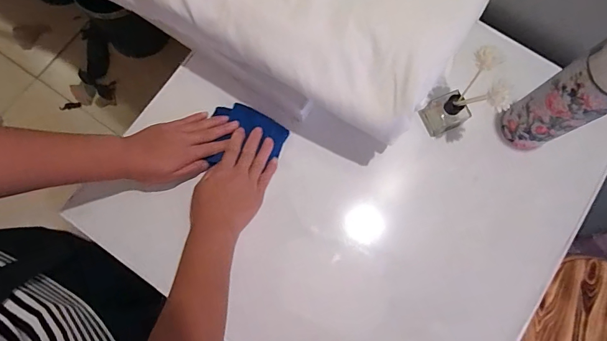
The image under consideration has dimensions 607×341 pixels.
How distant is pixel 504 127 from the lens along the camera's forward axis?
0.540m

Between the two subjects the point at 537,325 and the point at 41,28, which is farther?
the point at 41,28

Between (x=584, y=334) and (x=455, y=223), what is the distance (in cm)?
38.3

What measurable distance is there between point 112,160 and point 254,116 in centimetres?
19.5

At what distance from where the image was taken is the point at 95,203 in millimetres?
516

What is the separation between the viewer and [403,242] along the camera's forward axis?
51.9cm

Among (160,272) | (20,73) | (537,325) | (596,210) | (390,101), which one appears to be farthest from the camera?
(20,73)

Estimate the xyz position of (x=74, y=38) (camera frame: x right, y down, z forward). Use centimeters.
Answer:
(-77.5, -44.8, 127.3)

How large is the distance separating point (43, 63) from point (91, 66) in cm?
16.4

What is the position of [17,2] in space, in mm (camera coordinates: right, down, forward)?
(-984, -576, 1290)

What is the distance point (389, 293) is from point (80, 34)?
52.09 inches

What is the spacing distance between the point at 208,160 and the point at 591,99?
45.2 cm

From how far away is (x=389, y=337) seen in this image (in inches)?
18.54

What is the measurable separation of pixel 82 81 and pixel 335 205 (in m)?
1.115

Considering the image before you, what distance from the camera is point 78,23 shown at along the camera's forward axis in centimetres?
127.5

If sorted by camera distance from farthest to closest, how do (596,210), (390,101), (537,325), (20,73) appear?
(20,73), (596,210), (537,325), (390,101)

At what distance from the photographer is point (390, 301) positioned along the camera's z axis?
49.0 centimetres

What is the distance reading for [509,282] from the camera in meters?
0.494

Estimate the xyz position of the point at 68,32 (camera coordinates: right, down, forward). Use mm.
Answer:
(-796, -467, 1273)

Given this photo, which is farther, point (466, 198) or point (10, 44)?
point (10, 44)

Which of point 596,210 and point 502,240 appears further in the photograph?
point 596,210

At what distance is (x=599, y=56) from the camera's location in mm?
374

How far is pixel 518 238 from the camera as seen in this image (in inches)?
20.13
